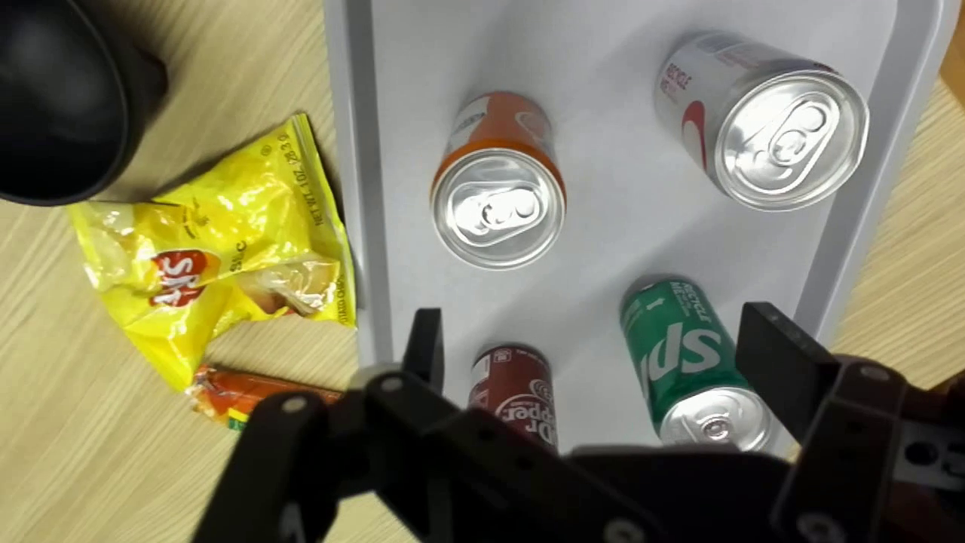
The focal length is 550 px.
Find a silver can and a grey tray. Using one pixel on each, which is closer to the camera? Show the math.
Silver can: pixel (701, 99), depth ≈ 23.2 cm
Grey tray: pixel (603, 225), depth ≈ 33.7 cm
Compare the depths: 23.2 < 33.7
Closer: silver can
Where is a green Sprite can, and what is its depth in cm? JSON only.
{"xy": [671, 331], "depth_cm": 30.1}
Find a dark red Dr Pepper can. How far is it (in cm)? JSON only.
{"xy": [516, 385], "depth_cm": 34.0}
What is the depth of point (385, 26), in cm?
28.9
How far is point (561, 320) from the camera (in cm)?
37.0
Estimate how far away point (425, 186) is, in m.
0.330
